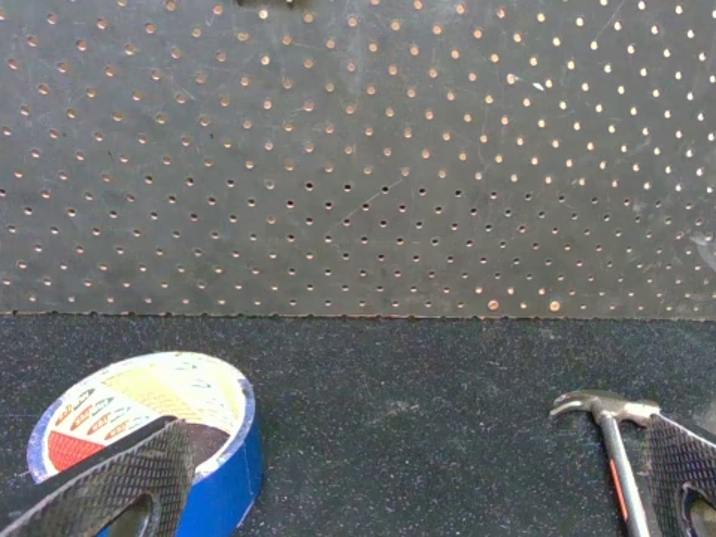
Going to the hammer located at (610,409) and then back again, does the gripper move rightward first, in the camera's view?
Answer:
Yes
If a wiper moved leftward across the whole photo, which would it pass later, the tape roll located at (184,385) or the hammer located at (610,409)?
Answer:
The tape roll
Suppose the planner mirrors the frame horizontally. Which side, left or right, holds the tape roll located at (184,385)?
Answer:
Right
